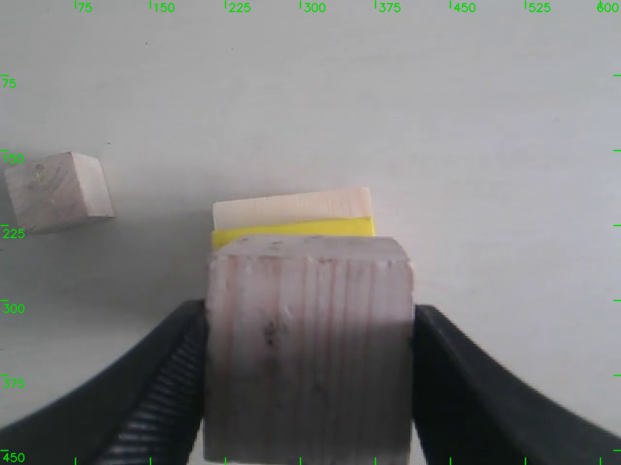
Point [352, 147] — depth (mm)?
313 millimeters.

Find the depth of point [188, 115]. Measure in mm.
Depth: 308 millimeters.

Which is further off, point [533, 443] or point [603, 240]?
Point [603, 240] is the farther one.

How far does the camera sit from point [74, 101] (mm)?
It's roughly 305 millimeters from the lens.

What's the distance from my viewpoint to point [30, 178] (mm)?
It's roughly 264 millimeters from the lens.

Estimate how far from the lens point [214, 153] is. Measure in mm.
Depth: 309 millimeters.

